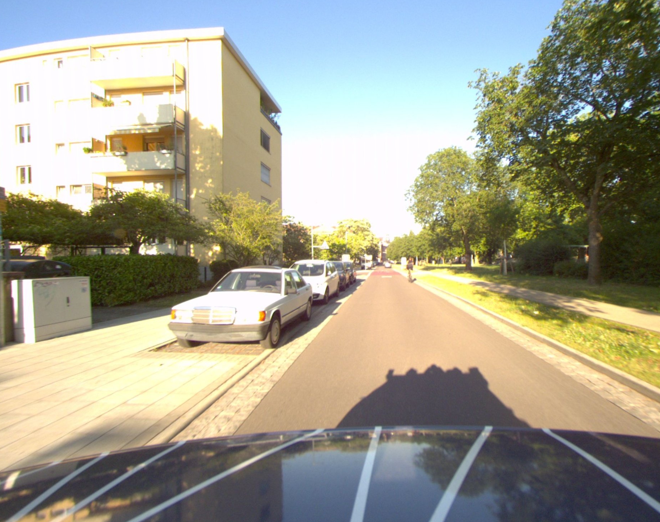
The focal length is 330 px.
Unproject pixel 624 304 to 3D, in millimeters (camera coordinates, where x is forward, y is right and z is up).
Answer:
(8356, 8693, -1281)

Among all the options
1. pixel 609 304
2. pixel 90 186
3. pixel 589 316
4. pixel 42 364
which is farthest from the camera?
pixel 90 186

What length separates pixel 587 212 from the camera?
11914mm

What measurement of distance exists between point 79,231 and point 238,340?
8470 mm

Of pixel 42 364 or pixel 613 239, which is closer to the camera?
pixel 42 364

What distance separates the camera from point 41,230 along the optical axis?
40.1 feet

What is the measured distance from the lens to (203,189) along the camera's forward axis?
70.7 ft

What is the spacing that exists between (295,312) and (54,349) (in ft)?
13.6

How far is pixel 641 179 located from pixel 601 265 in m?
3.82

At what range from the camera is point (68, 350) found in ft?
21.4

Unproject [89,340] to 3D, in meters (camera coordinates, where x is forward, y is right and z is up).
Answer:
(7.22, -4.61, -1.57)

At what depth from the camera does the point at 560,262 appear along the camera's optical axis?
57.9ft

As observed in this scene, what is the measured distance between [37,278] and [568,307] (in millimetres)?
12655

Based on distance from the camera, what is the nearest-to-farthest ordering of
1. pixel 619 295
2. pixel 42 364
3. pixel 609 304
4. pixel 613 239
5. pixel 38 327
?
pixel 42 364
pixel 38 327
pixel 609 304
pixel 619 295
pixel 613 239

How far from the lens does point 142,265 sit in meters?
11.5

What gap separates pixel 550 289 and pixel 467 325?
26.5 feet

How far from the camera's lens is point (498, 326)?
24.6 ft

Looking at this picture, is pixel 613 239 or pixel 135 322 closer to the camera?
pixel 135 322

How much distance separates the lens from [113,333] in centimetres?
780

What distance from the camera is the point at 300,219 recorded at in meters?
59.7

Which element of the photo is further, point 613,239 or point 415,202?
point 415,202

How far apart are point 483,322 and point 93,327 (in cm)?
943

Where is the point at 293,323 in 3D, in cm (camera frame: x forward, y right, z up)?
(738, -72, -137)
